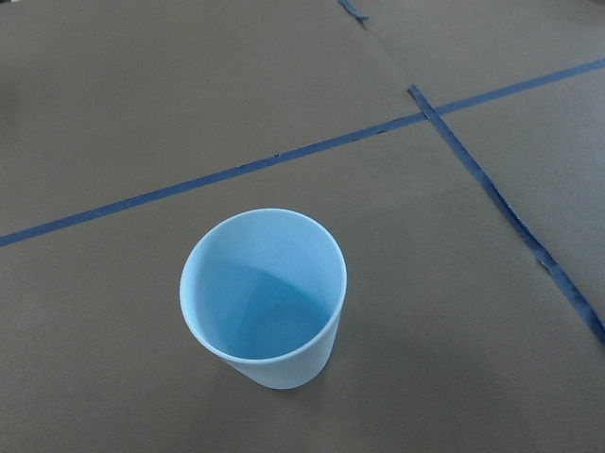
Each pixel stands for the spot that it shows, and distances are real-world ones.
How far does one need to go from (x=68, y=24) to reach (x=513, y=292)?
54.4cm

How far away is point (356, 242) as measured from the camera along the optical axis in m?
0.305

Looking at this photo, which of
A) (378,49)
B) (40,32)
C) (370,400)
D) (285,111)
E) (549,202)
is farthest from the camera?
(40,32)

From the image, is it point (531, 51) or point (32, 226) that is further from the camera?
point (531, 51)

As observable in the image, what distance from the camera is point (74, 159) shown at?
1.236ft

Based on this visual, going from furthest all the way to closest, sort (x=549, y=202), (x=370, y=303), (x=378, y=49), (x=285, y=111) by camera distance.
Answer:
(x=378, y=49)
(x=285, y=111)
(x=549, y=202)
(x=370, y=303)

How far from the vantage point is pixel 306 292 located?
263mm

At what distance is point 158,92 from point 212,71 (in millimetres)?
56

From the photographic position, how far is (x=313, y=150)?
359 mm

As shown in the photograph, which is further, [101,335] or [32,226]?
[32,226]

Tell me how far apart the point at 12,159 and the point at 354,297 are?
323 mm

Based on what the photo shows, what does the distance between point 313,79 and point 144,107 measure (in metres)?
0.160

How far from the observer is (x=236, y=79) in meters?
0.421

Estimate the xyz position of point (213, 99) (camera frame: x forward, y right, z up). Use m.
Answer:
(0.408, -0.083, 0.120)

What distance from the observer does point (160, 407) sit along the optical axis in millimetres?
254

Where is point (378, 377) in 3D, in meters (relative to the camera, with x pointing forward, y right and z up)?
(0.252, 0.043, -0.086)

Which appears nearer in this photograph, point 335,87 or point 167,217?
point 167,217

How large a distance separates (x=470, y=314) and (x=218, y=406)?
15.9cm

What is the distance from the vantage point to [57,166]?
37.4 centimetres

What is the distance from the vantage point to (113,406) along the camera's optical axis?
256mm

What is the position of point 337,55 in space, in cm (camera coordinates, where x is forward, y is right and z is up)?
(43.0, 3.3, 17.1)

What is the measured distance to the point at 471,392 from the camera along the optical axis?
0.799ft

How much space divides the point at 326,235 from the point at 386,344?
9.4 centimetres
